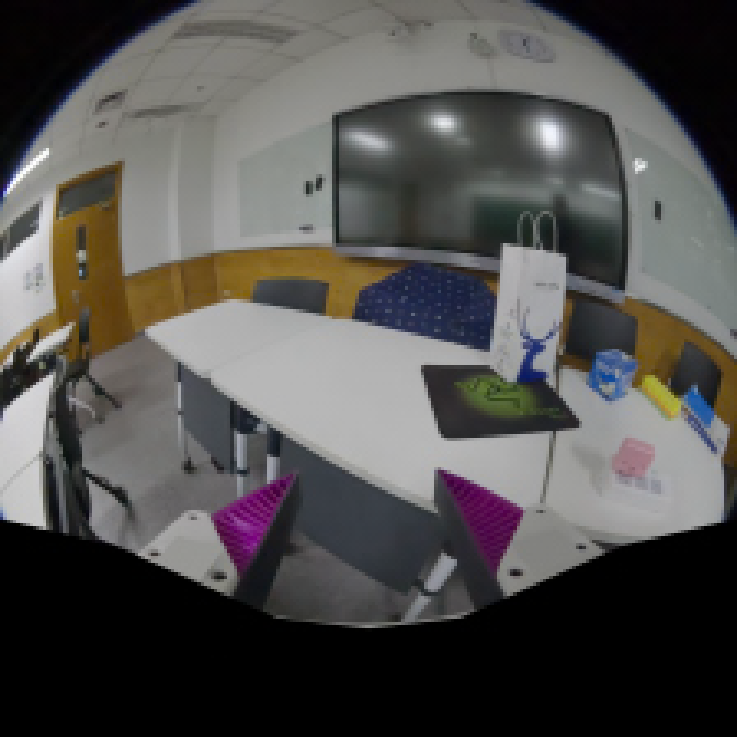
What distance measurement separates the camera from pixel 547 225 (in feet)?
3.719

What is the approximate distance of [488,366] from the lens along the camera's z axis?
2.113 feet

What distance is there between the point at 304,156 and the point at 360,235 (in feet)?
3.158

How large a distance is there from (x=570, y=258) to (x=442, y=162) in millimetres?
873

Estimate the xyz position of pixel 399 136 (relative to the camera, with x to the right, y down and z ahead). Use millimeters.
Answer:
(186, -1392, 1305)

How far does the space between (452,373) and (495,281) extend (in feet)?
3.874

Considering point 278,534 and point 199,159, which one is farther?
point 199,159

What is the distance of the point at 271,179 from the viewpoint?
2123mm

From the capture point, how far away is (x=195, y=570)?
5.8 centimetres

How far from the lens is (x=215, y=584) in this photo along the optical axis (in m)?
0.055

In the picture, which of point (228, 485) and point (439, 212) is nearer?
point (228, 485)

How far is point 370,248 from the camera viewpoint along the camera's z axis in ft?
5.863

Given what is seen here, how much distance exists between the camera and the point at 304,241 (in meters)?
2.239

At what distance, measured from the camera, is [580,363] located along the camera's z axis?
136.4 centimetres

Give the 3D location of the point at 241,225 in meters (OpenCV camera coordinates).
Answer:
(-1.363, -1.522, 2.598)

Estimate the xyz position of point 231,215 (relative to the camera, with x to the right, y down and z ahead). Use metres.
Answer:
(-1.534, -1.701, 2.627)

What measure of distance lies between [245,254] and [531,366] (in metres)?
2.993

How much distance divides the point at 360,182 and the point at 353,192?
0.087 meters

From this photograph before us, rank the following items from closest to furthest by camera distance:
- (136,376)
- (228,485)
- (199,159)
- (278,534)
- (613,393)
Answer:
(278,534)
(613,393)
(228,485)
(136,376)
(199,159)

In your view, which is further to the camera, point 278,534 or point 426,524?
point 426,524

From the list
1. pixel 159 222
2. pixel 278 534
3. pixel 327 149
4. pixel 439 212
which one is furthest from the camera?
pixel 159 222

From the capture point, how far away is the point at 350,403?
1.728ft

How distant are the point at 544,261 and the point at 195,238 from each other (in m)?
3.688
